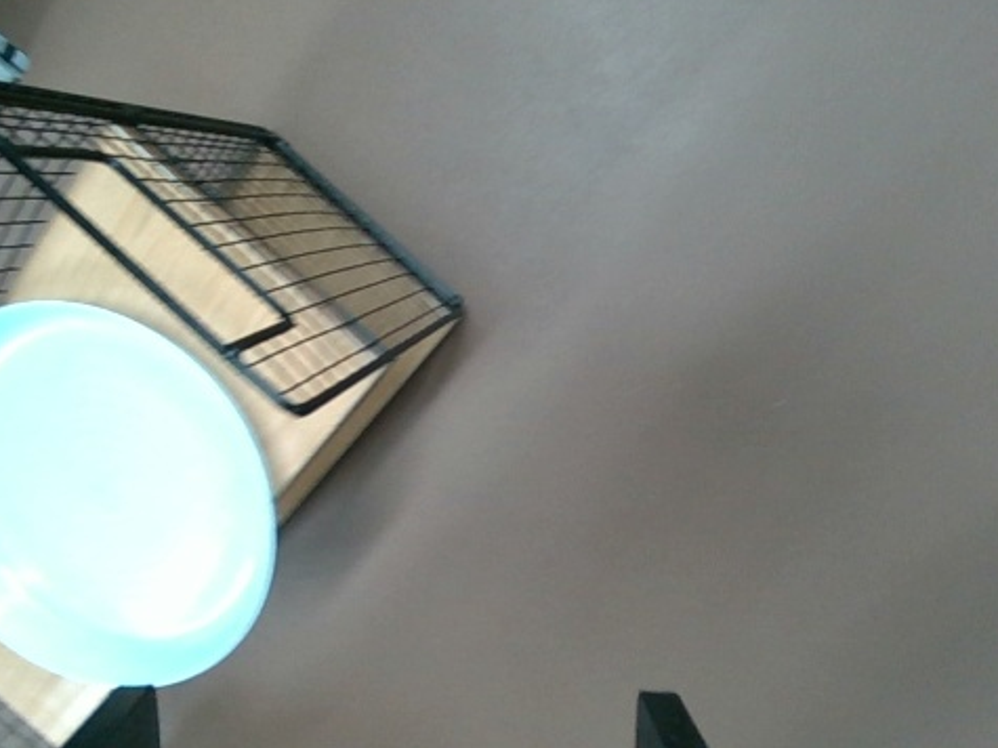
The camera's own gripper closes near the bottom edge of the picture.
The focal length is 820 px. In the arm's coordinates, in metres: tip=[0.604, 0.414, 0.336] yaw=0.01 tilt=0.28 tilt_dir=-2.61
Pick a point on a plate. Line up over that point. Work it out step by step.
Plate: pixel (87, 486)
Spot straight below the gripper: (571, 375)
Offset right in the image ≈ -0.208 m
Offset up in the image ≈ -0.025 m
Image right, in the arm's axes = (cos(yaw), sin(yaw)) = (cos(0.01), sin(0.01)) = (1.000, 0.010)
Image up, in the arm's axes = (-sin(yaw), cos(yaw)) = (-0.010, 1.000)
Move = offset right × image right + offset up × image up = -0.208 × (1.000, 0.010) + (-0.025) × (-0.010, 1.000) = (-0.208, -0.027) m
Goal = tip + move = (0.604, 0.414) + (-0.208, -0.027) = (0.396, 0.387) m
Length of the move = √((-0.208)² + (-0.027)²) = 0.210 m
Lined up before moving (within 0.02 m)? 0.210 ≥ 0.02, so no
